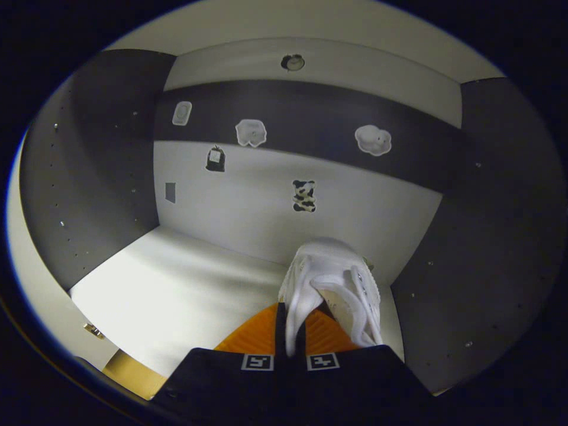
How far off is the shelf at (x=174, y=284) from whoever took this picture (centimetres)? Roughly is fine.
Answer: Around 23 cm.
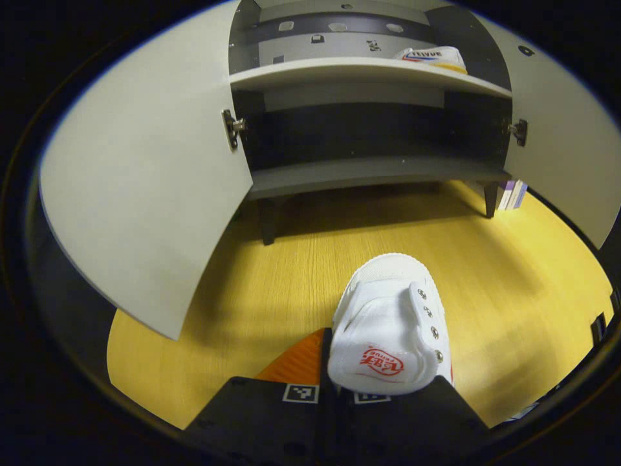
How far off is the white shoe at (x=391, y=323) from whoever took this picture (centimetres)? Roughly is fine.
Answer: Around 10 cm.
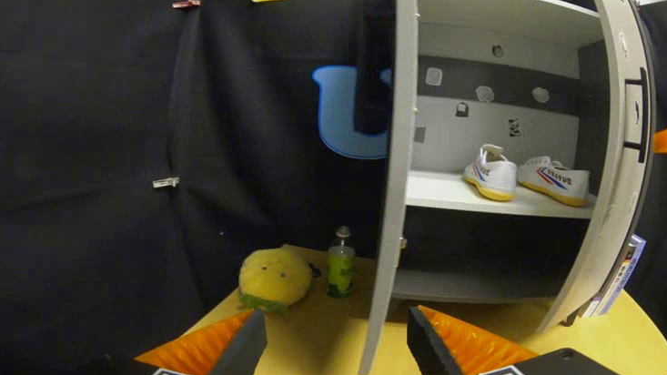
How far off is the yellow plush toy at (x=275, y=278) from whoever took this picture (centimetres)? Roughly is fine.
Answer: Around 61 cm.
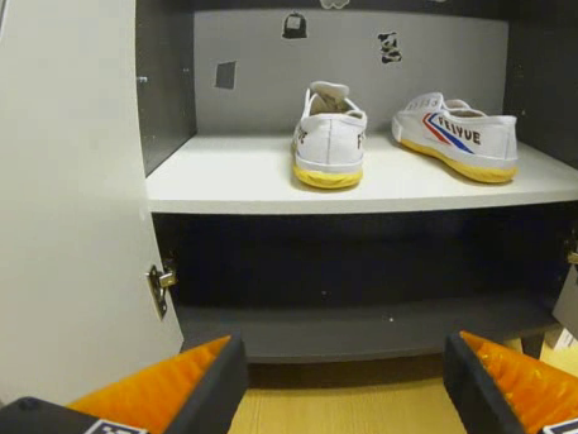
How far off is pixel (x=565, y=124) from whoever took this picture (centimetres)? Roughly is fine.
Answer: Around 39 cm.
